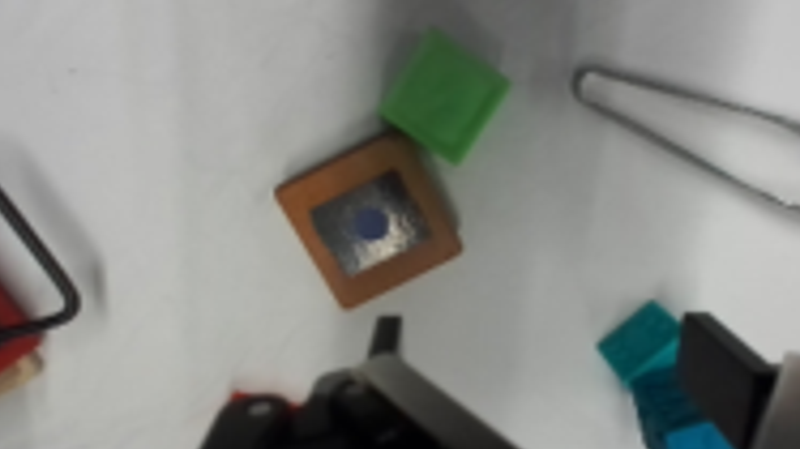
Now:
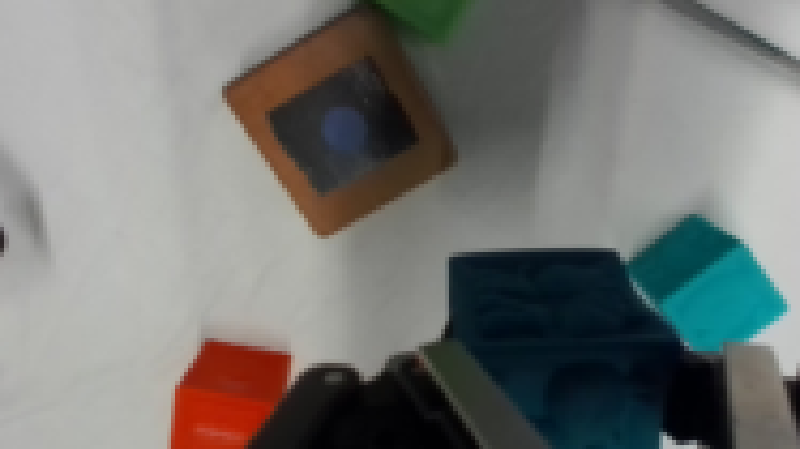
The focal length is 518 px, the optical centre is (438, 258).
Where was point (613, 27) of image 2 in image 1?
[590, 149]
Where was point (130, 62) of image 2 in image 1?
[197, 160]
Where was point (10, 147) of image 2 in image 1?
[88, 224]
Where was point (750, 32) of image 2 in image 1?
[699, 157]
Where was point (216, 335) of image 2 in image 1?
[243, 389]
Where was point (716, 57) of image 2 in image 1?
[673, 175]
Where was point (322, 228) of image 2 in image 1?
[347, 302]
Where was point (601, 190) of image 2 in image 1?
[579, 277]
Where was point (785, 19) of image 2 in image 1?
[727, 147]
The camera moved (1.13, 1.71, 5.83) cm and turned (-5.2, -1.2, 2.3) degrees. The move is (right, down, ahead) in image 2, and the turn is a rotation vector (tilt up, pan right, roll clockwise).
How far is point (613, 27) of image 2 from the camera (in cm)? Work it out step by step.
In image 1: (590, 149)
Lens distortion: small
With the camera's turn undone = (590, 149) rotated by (5.2, 1.2, -2.3) degrees = (600, 91)
Parallax in y = 91 - 27 = 64 px
Pixels from centre = 91 - 258 = -167 px
Depth = (focal length × move down - pixels from centre × move ahead) / parallax = (518 × 1.71 - (-167) × 5.83) / 64 = (885.78 - (-973.61)) / 64 = 1859.39 / 64 = 29.1 cm
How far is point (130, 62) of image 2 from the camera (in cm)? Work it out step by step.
In image 1: (197, 160)
Lens distortion: small
With the camera's turn undone = (197, 160) rotated by (5.2, 1.2, -2.3) degrees = (201, 121)
Parallax in x = 201 - 130 = 71 px
Pixels from centre = 201 - 438 = -237 px
Depth = (focal length × move right - pixels from centre × move ahead) / parallax = (518 × 1.13 - (-237) × 5.83) / 71 = (585.34 - (-1381.71)) / 71 = 1967.05 / 71 = 27.7 cm
